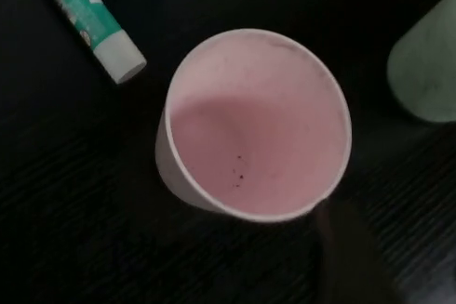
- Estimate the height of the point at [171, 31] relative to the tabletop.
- 0.000 m
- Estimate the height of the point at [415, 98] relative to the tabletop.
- 0.019 m
